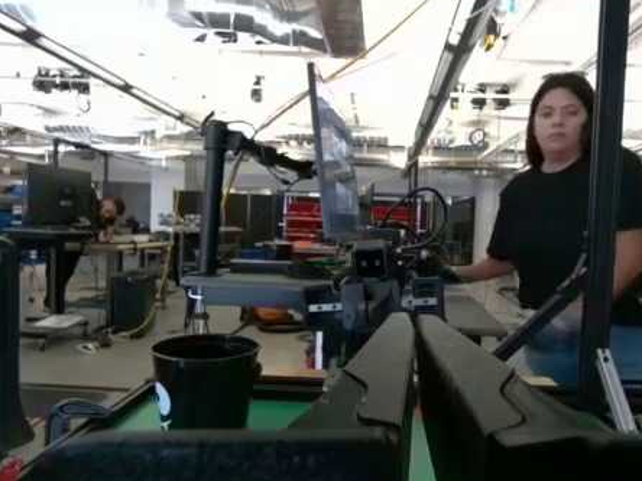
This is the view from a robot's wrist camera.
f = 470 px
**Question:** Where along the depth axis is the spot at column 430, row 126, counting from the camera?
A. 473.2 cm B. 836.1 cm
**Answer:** A. 473.2 cm

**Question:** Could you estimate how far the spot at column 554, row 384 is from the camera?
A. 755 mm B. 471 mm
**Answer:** A. 755 mm

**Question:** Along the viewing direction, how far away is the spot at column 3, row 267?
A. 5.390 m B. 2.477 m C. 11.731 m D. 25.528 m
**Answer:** B. 2.477 m

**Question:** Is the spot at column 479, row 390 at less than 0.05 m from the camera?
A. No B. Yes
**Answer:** A. No

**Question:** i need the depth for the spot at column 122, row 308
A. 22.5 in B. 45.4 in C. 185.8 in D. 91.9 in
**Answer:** C. 185.8 in

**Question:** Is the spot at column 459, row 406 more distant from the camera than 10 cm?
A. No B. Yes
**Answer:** A. No

